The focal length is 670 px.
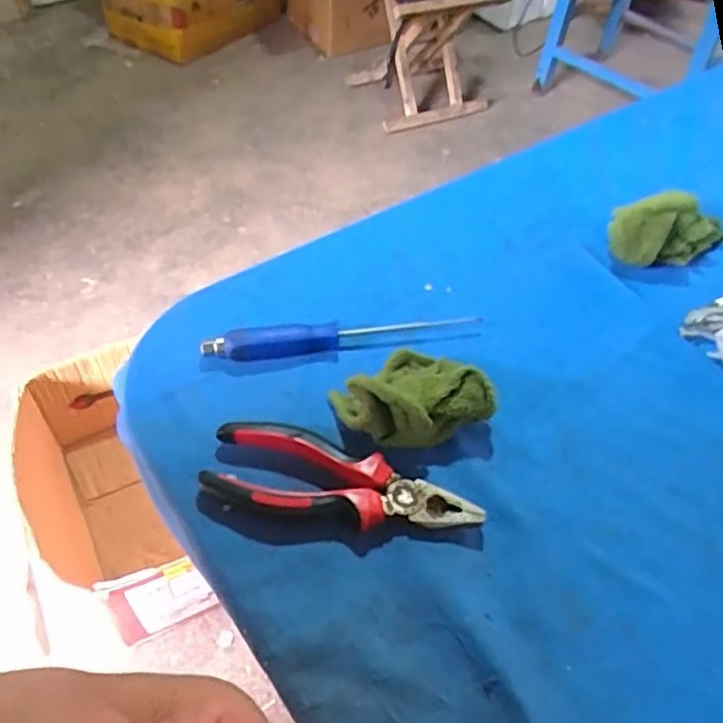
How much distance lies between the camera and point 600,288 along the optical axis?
0.52m

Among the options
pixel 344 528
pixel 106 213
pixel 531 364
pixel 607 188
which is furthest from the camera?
pixel 106 213

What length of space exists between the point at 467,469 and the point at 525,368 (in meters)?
0.10

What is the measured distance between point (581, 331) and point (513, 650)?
0.24m

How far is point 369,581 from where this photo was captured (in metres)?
0.36

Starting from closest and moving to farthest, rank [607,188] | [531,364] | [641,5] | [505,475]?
[505,475], [531,364], [607,188], [641,5]

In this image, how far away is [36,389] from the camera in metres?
1.01

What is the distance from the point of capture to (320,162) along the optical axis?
1.63m

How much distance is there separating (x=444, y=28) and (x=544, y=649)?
1684mm

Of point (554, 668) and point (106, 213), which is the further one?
point (106, 213)

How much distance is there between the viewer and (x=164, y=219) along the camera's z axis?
150.1 cm

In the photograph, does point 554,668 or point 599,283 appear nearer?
point 554,668

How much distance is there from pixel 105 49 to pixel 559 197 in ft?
6.33

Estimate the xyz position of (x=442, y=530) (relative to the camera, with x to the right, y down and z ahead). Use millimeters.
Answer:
(46, 97, 378)

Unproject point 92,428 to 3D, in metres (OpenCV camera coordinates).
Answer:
(-0.449, 0.112, 1.104)

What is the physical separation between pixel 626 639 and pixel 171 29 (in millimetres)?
1957

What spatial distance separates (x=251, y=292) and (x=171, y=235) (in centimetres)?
104.6

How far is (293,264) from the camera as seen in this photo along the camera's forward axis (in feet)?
1.66

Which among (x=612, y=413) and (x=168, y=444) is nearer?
(x=168, y=444)

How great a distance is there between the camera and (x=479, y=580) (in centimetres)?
36.4

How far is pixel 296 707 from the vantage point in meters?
0.32

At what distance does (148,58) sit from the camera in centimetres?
195.9

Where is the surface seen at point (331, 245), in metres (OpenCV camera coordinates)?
(-0.023, -0.091, 0.522)
